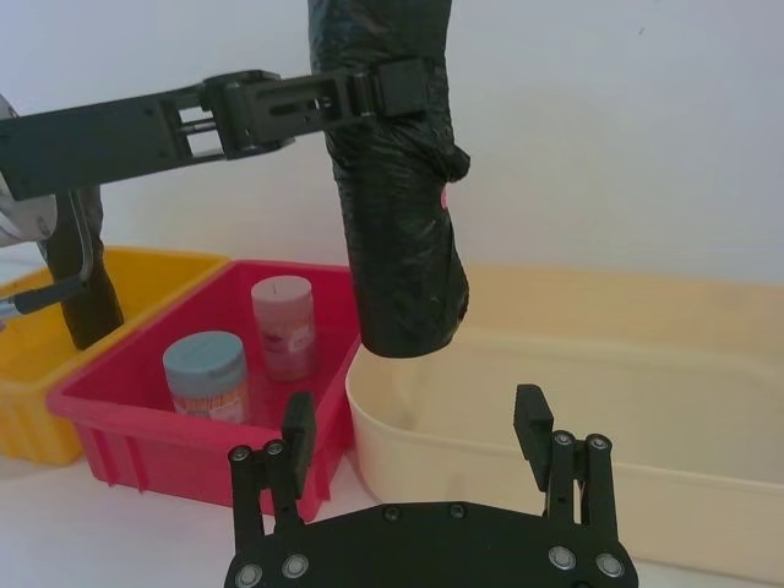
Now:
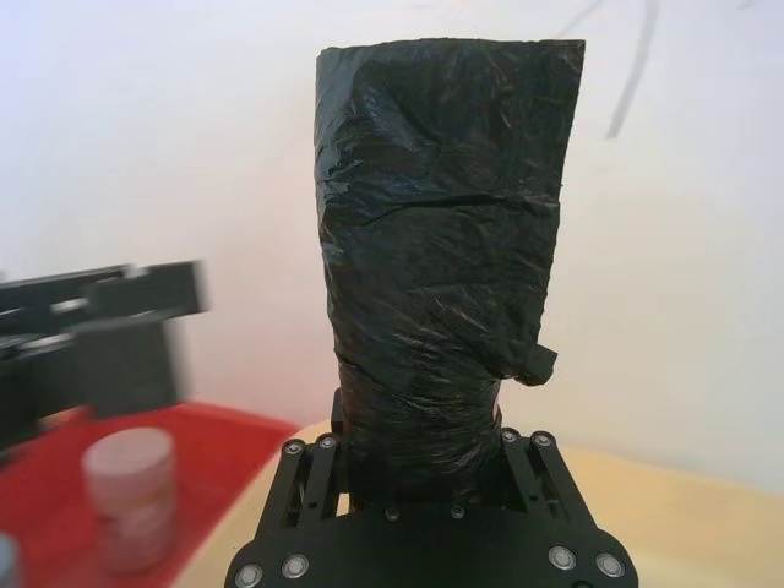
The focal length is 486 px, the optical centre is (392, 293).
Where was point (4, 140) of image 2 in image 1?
[105, 50]
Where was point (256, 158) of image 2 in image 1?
hidden
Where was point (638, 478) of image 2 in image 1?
[681, 290]
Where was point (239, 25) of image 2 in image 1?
out of view
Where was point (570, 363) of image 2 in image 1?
[622, 205]
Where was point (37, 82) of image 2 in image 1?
out of view
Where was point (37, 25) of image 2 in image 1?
out of view
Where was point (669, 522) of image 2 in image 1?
[705, 323]
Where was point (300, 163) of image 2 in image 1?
hidden
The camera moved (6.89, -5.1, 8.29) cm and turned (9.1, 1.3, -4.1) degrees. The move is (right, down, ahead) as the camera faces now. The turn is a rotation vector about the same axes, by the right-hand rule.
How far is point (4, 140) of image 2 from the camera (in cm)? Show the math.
Same point in image 1: (105, 50)
Lens distortion: small
Without the rotation = (105, 50) rotated by (-9.1, -1.3, 4.1) degrees = (124, 119)
Parallax in x = 124 - 4 = 120 px
Pixels from centre = 124 - 392 = -268 px
Depth = (focal length × move right - pixels from centre × move ahead) / parallax = (486 × 6.89 - (-268) × 8.29) / 120 = (3348.54 - (-2221.72)) / 120 = 5570.26 / 120 = 46.4 cm
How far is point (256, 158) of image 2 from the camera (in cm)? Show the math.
Same point in image 1: hidden, so can't triangulate
Depth ≈ 40.5 cm
